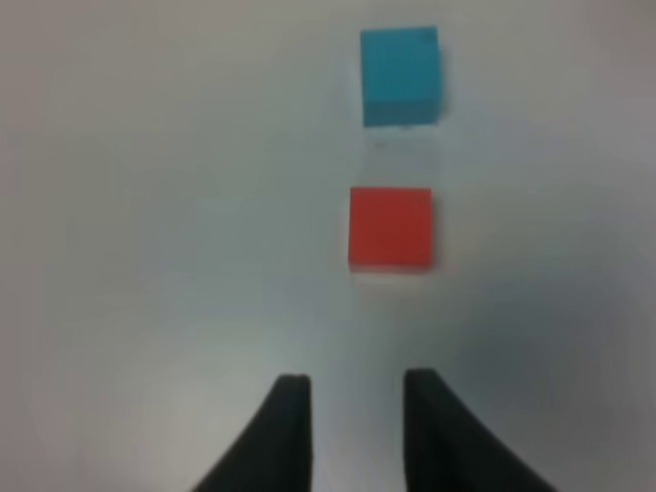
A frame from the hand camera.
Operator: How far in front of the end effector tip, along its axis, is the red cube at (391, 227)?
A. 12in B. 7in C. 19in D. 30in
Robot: B. 7in
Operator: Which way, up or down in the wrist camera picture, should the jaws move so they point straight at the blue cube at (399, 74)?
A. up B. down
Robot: A. up
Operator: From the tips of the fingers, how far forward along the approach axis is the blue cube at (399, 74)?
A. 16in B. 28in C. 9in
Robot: C. 9in
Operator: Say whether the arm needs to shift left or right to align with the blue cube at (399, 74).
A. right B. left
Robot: A. right
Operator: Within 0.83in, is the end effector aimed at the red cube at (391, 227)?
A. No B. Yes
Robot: A. No
